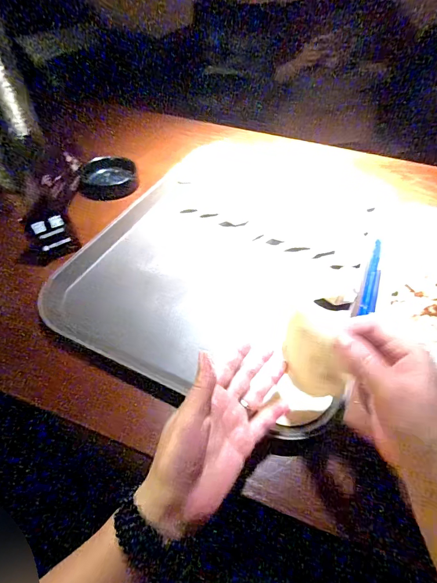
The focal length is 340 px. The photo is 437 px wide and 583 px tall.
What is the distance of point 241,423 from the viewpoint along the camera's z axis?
29.1 cm

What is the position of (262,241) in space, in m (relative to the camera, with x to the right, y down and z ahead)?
(0.067, -0.076, 0.519)

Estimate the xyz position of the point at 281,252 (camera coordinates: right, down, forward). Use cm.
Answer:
(9.4, -5.8, 50.7)

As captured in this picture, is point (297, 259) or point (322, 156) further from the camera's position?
point (322, 156)

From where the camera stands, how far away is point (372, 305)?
1.266 ft

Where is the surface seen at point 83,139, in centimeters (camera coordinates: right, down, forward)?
(-23.1, -26.1, 58.3)

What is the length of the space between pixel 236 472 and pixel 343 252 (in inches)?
13.37

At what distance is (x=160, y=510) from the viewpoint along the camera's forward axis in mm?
238

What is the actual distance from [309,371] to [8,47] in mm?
573

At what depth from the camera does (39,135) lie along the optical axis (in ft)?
1.78

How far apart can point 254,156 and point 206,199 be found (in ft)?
0.67

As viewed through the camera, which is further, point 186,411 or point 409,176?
point 409,176

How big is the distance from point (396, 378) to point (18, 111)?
60.6 centimetres

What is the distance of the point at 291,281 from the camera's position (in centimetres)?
47.5

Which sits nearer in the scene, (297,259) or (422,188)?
(297,259)

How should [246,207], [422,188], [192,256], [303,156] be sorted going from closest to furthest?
1. [192,256]
2. [246,207]
3. [422,188]
4. [303,156]

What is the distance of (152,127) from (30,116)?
0.700 feet

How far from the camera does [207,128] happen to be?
0.76m

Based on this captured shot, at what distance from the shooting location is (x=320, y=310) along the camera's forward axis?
41.9 cm

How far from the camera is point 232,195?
23.13 inches

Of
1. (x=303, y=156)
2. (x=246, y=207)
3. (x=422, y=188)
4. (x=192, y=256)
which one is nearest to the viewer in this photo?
(x=192, y=256)

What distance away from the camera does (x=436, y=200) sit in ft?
2.00

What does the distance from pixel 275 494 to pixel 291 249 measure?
0.32 m
